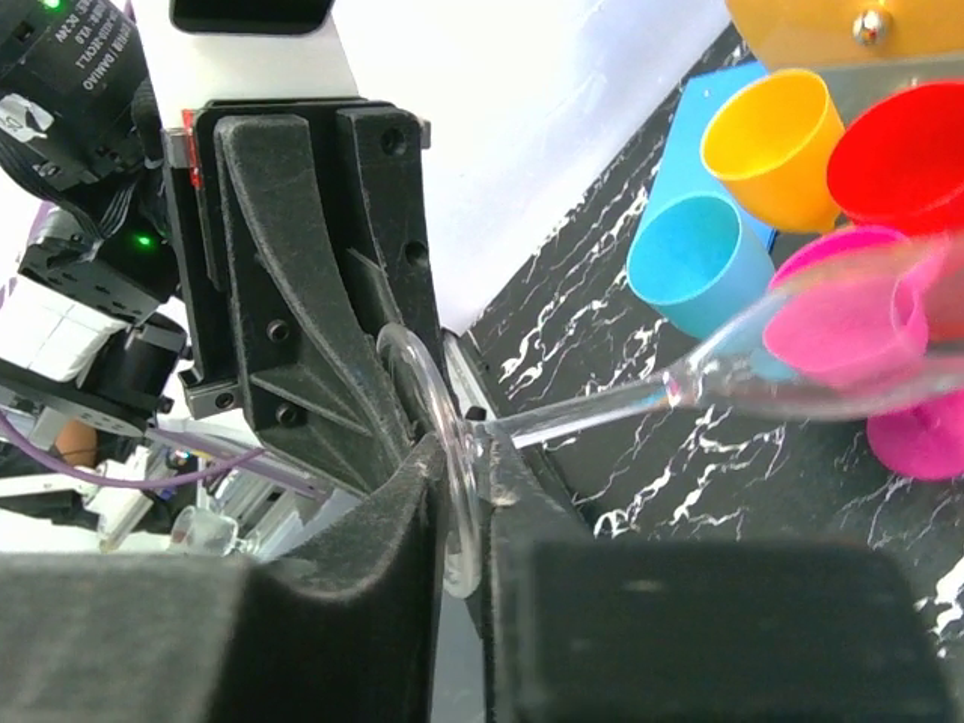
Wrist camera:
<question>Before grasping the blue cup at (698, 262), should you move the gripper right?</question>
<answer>yes</answer>
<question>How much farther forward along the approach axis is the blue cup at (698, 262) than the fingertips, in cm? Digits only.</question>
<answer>27.1</answer>
